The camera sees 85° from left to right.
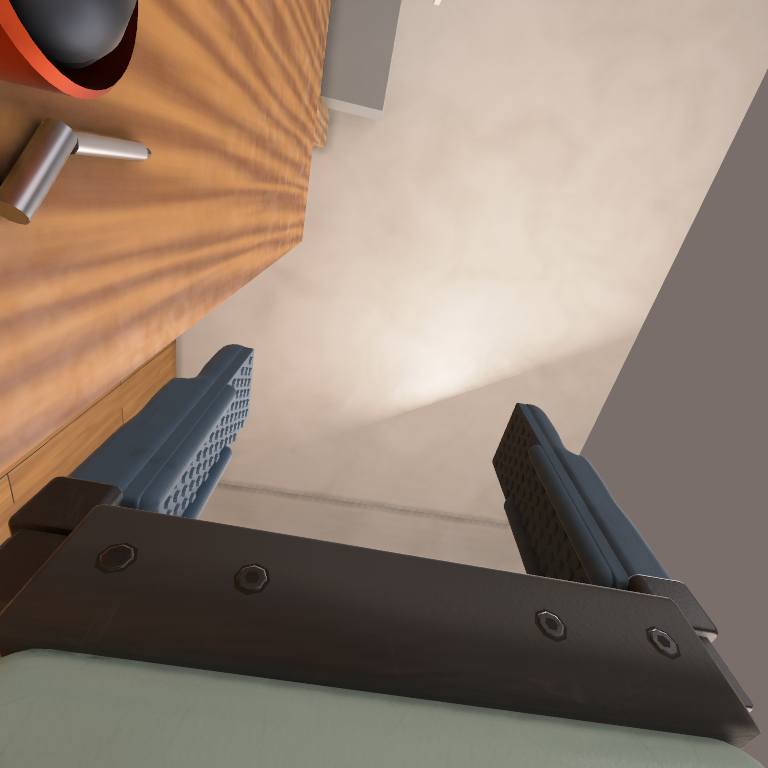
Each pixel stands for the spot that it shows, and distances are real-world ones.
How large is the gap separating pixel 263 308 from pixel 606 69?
78.02 inches

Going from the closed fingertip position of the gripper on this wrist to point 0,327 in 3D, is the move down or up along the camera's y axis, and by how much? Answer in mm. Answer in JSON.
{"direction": "up", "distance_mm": 40}

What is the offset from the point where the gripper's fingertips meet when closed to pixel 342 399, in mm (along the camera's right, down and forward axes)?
(-254, 86, 2390)

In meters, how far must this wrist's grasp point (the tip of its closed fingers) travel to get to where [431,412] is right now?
2.466

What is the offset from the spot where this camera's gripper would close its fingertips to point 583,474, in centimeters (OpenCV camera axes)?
(5.7, 1.6, -3.8)

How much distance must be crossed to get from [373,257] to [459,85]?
2.778ft

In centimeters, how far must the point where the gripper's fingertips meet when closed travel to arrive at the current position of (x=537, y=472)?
5.9

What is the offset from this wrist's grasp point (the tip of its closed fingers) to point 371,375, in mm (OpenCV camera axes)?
(-74, -60, 2324)

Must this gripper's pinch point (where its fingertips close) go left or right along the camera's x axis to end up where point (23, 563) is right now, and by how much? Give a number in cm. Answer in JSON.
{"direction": "left", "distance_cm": 5.3}

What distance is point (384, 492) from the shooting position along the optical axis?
2863 mm

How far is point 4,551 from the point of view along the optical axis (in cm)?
6.3

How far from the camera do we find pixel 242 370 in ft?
0.430

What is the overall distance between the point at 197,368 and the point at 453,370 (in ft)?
4.963

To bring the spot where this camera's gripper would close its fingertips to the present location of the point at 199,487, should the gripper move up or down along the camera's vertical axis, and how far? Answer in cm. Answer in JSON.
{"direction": "down", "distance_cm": 1.9}

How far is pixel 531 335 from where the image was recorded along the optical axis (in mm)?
2388

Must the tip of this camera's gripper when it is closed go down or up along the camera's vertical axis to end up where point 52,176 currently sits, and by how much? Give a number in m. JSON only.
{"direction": "up", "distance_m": 0.119}

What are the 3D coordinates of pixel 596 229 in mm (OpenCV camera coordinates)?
(1100, -800, 2144)

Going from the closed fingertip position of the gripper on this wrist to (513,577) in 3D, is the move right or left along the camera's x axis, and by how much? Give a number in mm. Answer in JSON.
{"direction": "right", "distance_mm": 22}

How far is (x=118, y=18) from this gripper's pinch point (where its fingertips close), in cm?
18.4

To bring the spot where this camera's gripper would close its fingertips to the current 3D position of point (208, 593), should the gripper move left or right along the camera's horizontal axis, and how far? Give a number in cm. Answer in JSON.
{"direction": "left", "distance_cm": 2.1}
